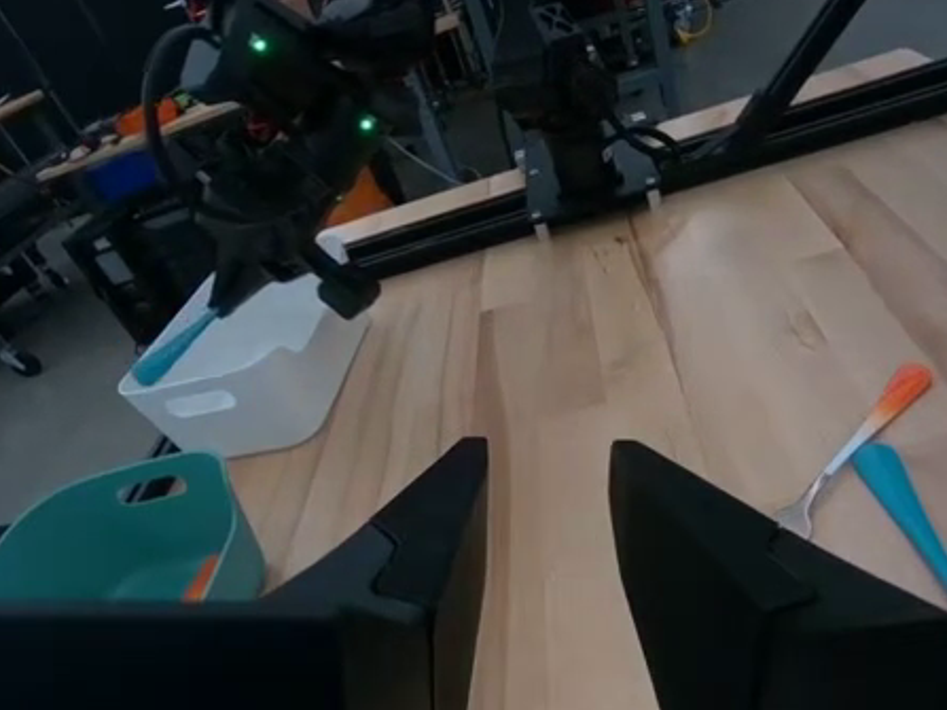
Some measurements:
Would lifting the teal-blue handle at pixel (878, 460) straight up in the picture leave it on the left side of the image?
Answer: no
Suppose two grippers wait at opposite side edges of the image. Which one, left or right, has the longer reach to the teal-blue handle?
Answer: left
